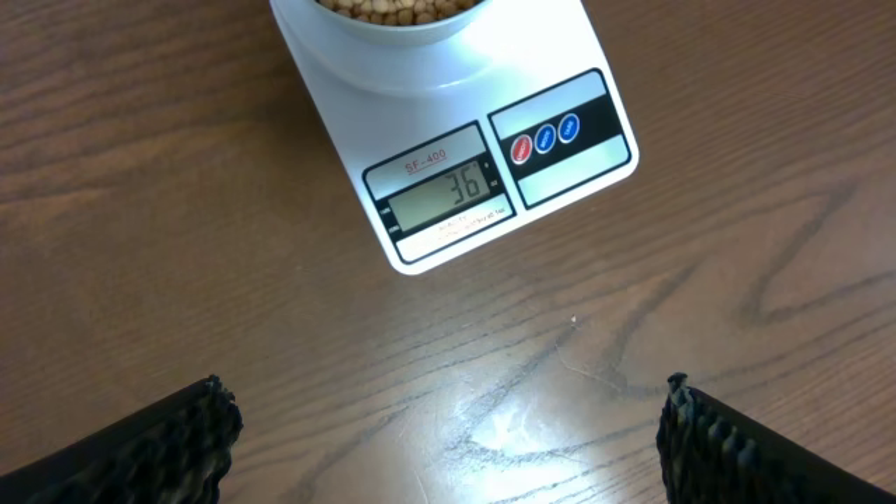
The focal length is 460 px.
Between the scale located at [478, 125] and the bowl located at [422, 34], the closer to the fingers is the bowl.
